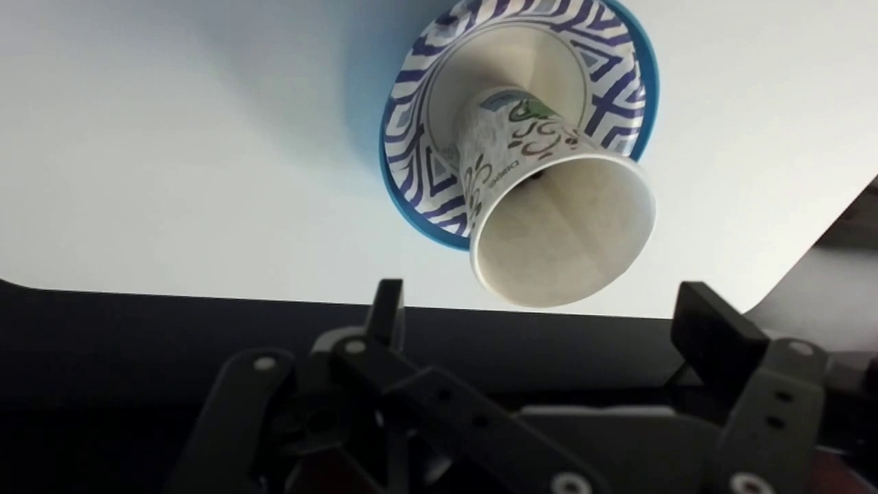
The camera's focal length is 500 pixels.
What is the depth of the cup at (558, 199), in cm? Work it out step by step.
Actual size ≈ 10.0 cm
Edge pixels: (546, 106), (572, 301)
Apparent size = √((572 - 546)² + (301 - 106)²) = 197 px
Distance = focal length × actual size / apparent size = 500 × 10.0 / 197 = 25.4 cm
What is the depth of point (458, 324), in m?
0.599
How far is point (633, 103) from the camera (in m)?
0.286
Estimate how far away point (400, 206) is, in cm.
30.0
